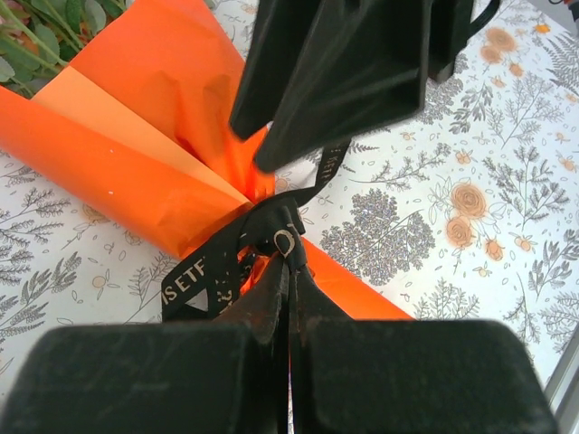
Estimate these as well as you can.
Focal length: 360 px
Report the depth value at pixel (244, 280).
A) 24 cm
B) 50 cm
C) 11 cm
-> A
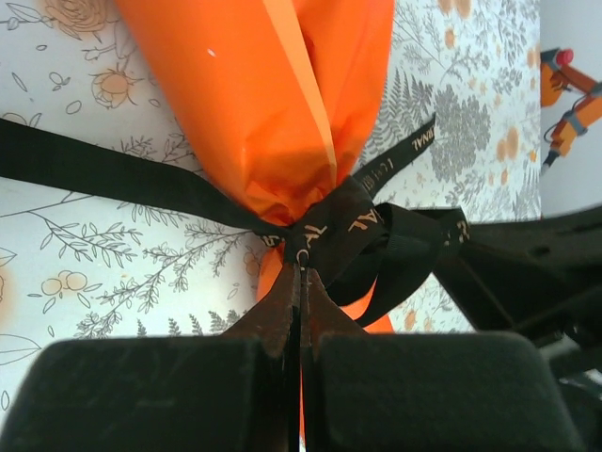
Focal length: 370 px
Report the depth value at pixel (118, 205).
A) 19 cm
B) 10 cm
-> A
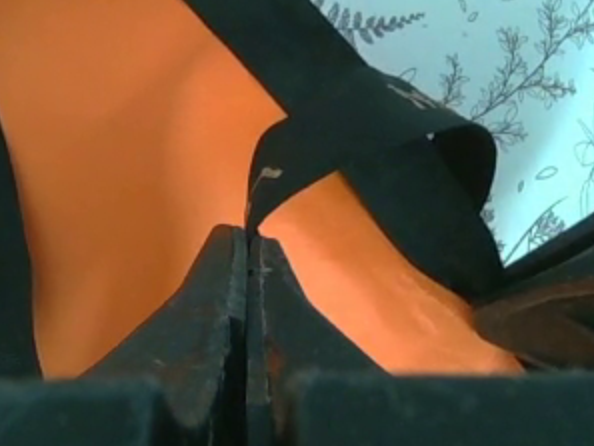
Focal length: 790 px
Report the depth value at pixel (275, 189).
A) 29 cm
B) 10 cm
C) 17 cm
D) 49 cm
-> C
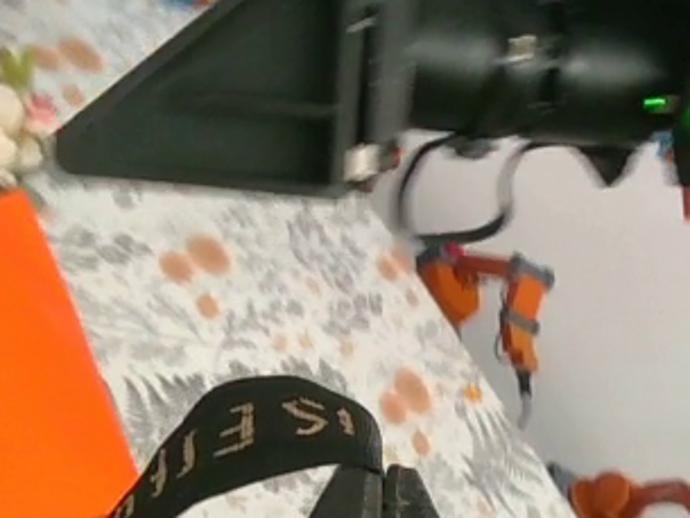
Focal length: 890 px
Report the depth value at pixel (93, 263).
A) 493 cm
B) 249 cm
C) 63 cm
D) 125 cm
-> C
